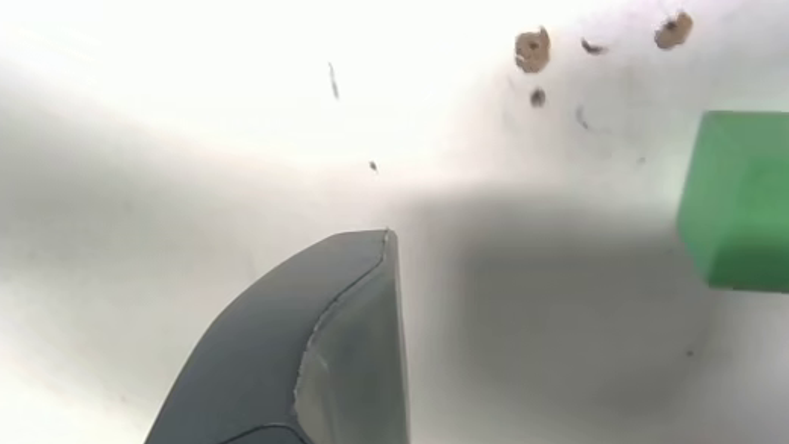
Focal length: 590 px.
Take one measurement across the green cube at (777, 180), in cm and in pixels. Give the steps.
Real size ≈ 5.3 cm
Opposite edges: (776, 292), (779, 113)
Apparent size = √((779 - 776)² + (292 - 113)²) = 179 px
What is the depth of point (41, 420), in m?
0.326
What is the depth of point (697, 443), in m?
0.257
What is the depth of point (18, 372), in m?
0.306
